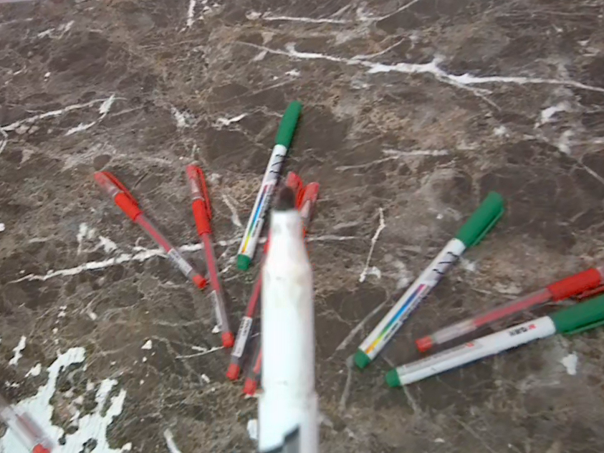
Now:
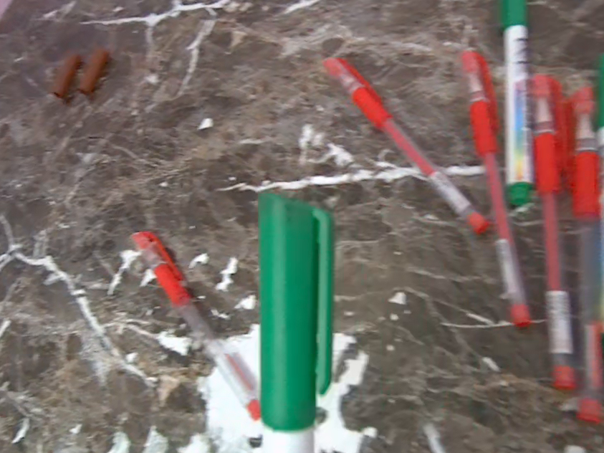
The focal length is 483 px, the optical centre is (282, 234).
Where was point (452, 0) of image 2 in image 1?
[184, 126]
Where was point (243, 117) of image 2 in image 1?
[32, 220]
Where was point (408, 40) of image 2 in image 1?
[155, 156]
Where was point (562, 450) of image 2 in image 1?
[245, 424]
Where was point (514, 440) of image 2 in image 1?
[218, 425]
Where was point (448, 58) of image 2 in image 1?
[181, 168]
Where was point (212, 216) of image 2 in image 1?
[5, 304]
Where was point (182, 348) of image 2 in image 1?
out of view
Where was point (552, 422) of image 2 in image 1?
[240, 408]
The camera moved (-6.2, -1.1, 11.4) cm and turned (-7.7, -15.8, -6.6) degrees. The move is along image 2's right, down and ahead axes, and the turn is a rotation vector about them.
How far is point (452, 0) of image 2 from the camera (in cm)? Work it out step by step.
Same point in image 1: (184, 126)
Lens distortion: small, but non-square pixels can throw off triangulation
Depth: about 30.6 cm
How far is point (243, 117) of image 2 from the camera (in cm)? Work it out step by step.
Same point in image 1: (32, 220)
Lens distortion: small, but non-square pixels can throw off triangulation
Depth: about 34.1 cm
